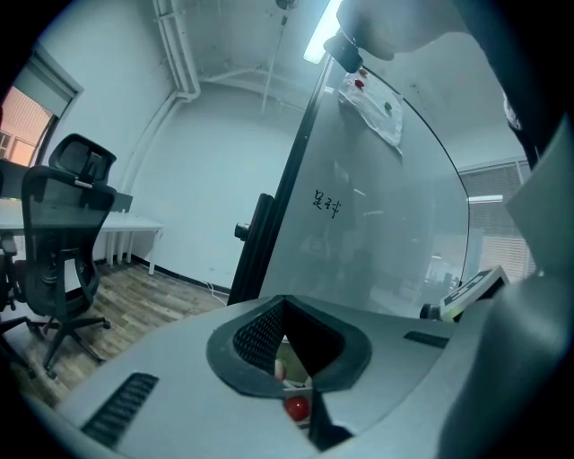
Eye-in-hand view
Quick one: depth of point (226,122)?

From the lens, point (226,122) is about 1.75 m away.

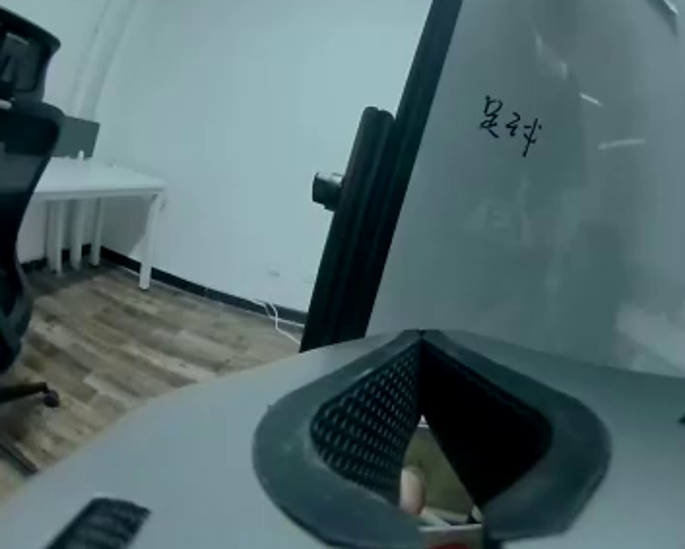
Quick one: depth of point (497,163)?

From the lens, point (497,163) is about 0.16 m away.

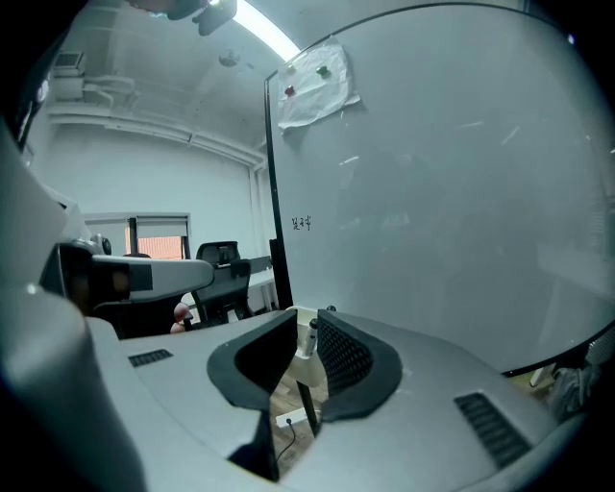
Quick one: depth of point (437,271)?

From the lens, point (437,271) is about 0.16 m away.

